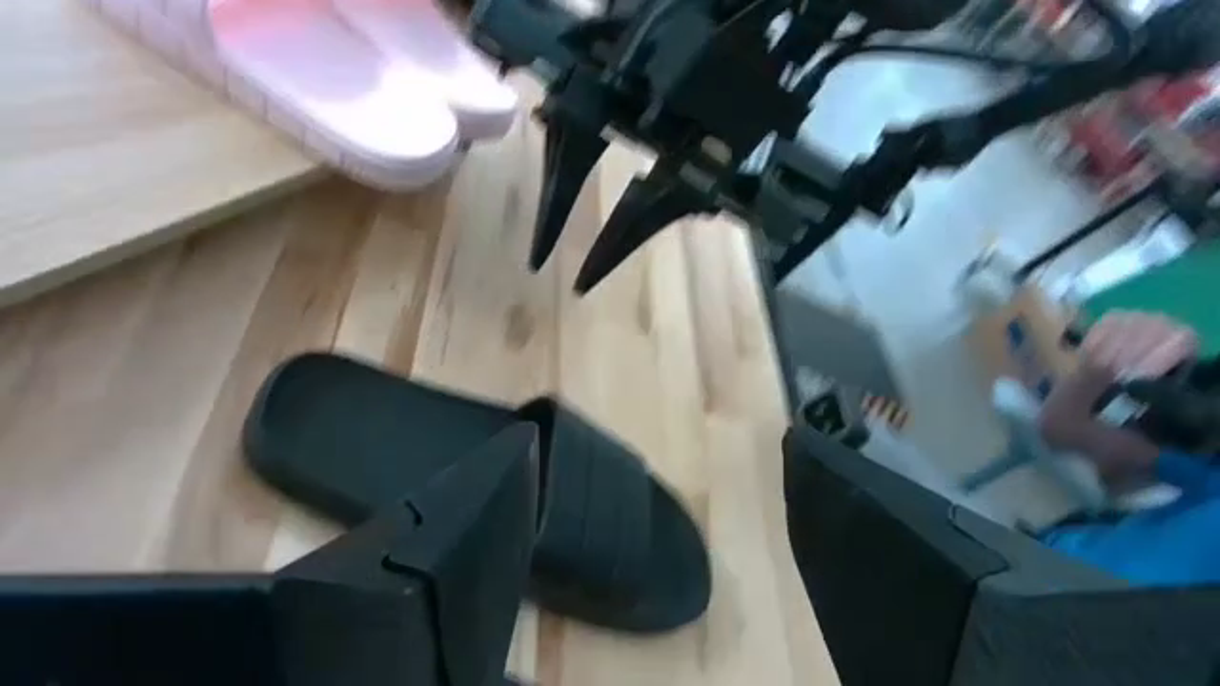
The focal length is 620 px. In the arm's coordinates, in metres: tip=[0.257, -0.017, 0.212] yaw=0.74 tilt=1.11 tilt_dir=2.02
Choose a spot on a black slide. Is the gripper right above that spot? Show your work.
Black slide: pixel (382, 435)
Spot straight below the gripper: (372, 684)
Offset right in the picture ≈ -0.027 m
Offset up in the picture ≈ 0.104 m
Picture right, in the arm's axes = (cos(yaw), sin(yaw)) = (cos(0.74), sin(0.74)) = (0.738, 0.674)
Picture up, in the arm's axes = (-sin(yaw), cos(yaw)) = (-0.674, 0.738)
Move = offset right · picture right + offset up · picture up = -0.027 · (0.738, 0.674) + 0.104 · (-0.674, 0.738) = (-0.090, 0.059) m
Goal = tip + move = (0.257, -0.017) + (-0.090, 0.059) = (0.167, 0.042) m
Length of the move = √((-0.090)² + 0.059²) = 0.108 m
Lined up (within 0.02 m)? 0.108 ≥ 0.02, so no
